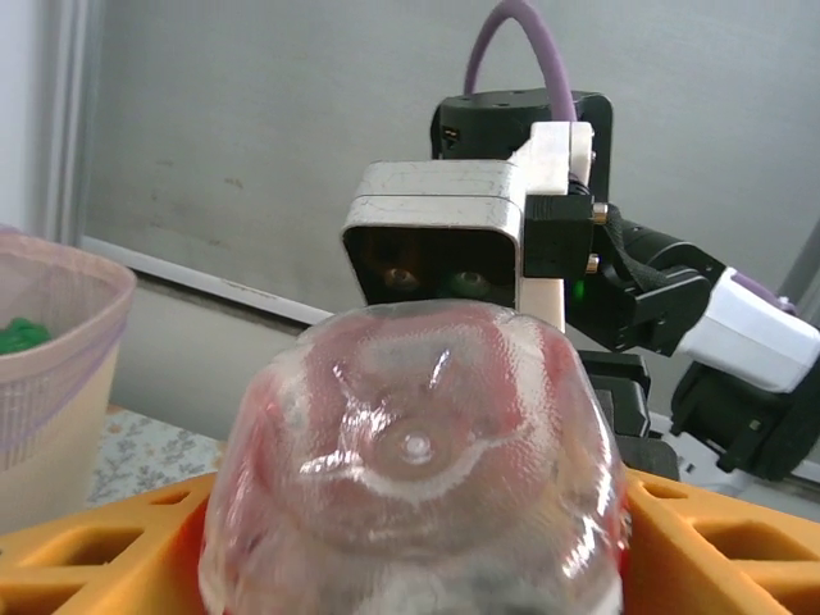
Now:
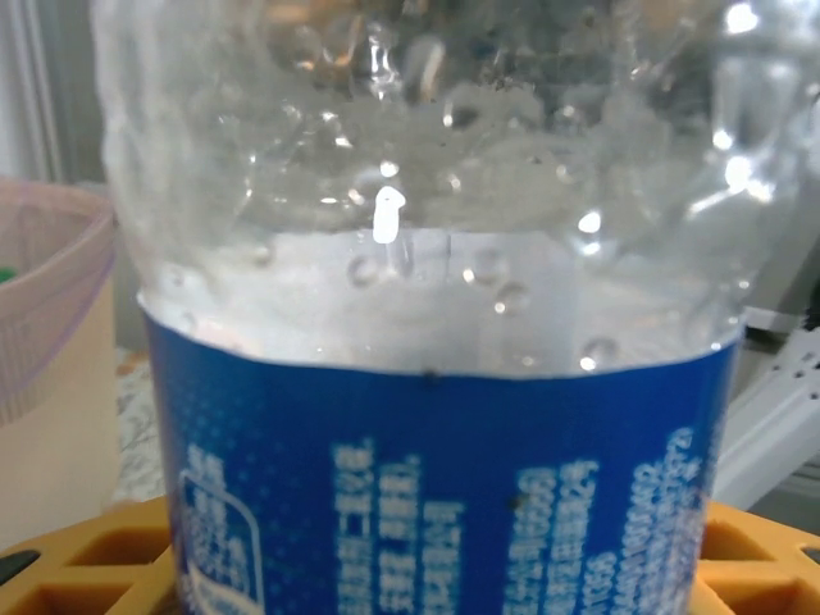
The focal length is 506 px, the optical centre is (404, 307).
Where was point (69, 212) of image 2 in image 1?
[92, 276]
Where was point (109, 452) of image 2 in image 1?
[74, 505]
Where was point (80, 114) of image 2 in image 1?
[108, 179]
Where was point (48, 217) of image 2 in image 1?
[71, 277]
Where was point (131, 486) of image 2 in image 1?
hidden
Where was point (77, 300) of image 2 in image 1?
[91, 362]
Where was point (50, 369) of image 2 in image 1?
[52, 422]
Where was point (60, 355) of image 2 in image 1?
[64, 410]
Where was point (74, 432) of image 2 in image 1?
[53, 483]
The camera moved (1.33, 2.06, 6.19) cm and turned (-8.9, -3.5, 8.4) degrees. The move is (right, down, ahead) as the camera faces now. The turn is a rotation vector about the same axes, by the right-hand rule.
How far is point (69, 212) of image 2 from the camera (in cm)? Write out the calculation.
Same point in image 1: (92, 276)
Lens distortion: small
Corrected for the turn = (92, 276) rotated by (8.9, 3.5, -8.4) degrees = (122, 242)
Shift in x = 122 - 69 = 53 px
Pixels from centre = 122 - 404 = -282 px
Depth = (focal length * move right - pixels from centre * move ahead) / shift = (506 * 1.33 - (-282) * 6.19) / 53 = (672.98 - (-1745.58)) / 53 = 2418.56 / 53 = 45.6 cm
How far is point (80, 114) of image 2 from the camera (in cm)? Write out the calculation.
Same point in image 1: (108, 179)
Lens distortion: small
Corrected for the turn = (108, 179) rotated by (8.9, 3.5, -8.4) degrees = (115, 142)
Shift in x = 115 - 80 = 35 px
Pixels from centre = 115 - 404 = -289 px
Depth = (focal length * move right - pixels from centre * move ahead) / shift = (506 * 1.33 - (-289) * 6.19) / 35 = (672.98 - (-1788.91)) / 35 = 2461.89 / 35 = 70.3 cm
